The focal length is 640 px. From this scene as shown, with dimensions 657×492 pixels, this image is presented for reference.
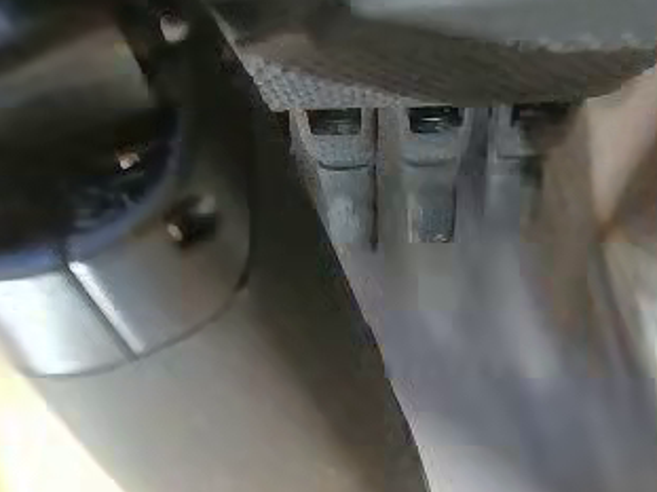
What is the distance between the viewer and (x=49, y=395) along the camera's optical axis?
6.5 centimetres

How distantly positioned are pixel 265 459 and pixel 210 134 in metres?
0.033

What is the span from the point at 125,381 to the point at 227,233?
0.67 inches

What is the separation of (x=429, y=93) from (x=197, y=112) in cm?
3.4

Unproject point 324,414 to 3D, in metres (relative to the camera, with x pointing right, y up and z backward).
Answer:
(-0.001, -0.018, -0.068)

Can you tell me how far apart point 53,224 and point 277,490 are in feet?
0.116

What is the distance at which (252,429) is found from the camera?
0.212 feet

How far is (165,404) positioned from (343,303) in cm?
2.2

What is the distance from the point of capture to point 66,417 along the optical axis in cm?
6.6

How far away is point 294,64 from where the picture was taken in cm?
7.4

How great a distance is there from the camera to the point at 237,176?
0.058 metres

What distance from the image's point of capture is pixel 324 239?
7.1 cm

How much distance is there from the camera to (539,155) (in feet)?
0.438

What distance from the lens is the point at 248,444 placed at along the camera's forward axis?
0.214 feet

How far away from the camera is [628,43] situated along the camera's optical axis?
0.069 metres

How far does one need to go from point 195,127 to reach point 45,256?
0.053ft

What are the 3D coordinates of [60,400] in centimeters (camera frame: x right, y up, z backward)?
(-2.7, -1.5, -6.5)

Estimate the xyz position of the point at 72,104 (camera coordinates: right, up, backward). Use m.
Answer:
(-0.020, 0.011, -0.056)
